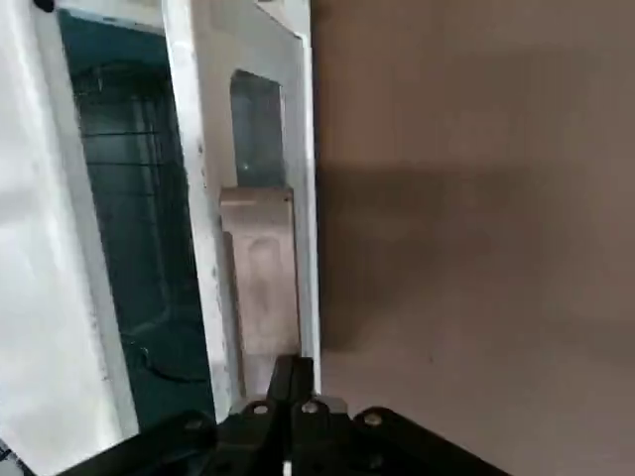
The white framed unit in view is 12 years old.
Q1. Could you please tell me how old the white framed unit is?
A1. The white framed unit is 12 years old.

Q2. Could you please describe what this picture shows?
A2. A black gripper is beside a brownish handle-like piece on a white framed unit with a dark interior, next to a plain brown surface.

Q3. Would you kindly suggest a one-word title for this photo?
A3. Appliance

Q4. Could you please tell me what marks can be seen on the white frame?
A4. The white frame has small dark scuffs or chips along its edges.

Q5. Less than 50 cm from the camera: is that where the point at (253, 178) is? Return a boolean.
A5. True

